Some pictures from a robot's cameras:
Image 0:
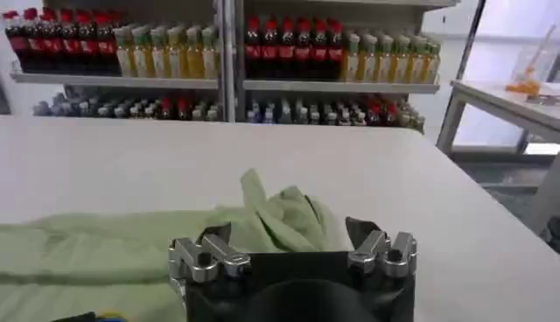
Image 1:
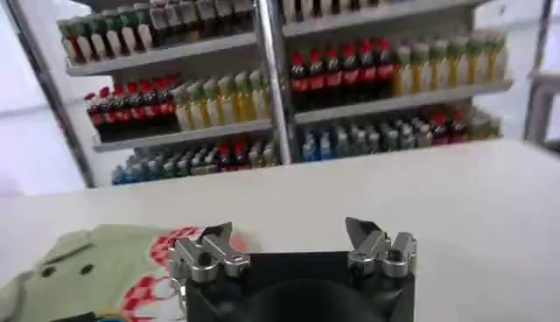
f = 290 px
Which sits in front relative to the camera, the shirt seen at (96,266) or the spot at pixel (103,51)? Closer: the shirt seen at (96,266)
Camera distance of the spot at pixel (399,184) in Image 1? 459 millimeters from the camera.
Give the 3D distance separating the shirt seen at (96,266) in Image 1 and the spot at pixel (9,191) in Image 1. Roughly 2709 millimeters.
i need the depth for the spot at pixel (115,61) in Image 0 Approximately 1257 millimeters.
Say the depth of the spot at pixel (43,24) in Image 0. 1171 millimeters or so.
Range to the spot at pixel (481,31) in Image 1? Around 1416 millimeters.
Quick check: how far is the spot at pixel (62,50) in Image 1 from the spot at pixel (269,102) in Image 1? I'd say 1554 millimeters.
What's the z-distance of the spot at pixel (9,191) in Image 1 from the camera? Somewhere near 2290 millimeters.
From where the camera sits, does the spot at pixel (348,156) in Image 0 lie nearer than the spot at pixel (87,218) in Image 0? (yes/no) no
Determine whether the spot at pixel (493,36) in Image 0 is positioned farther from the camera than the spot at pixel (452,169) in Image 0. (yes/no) yes
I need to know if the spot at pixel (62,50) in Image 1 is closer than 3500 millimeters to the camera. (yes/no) yes
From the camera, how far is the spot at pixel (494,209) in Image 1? Its depth is about 363 millimeters.
